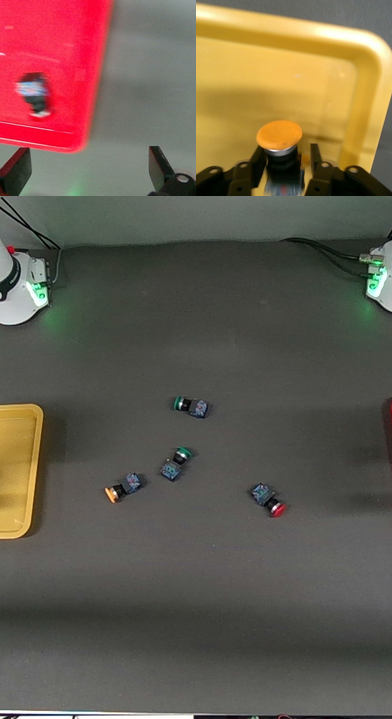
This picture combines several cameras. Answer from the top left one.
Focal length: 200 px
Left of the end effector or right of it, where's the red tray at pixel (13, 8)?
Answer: left
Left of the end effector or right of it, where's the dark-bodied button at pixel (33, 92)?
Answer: left
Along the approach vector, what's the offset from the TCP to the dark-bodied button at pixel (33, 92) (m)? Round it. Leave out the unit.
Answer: 0.14
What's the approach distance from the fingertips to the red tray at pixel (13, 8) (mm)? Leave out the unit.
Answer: 115
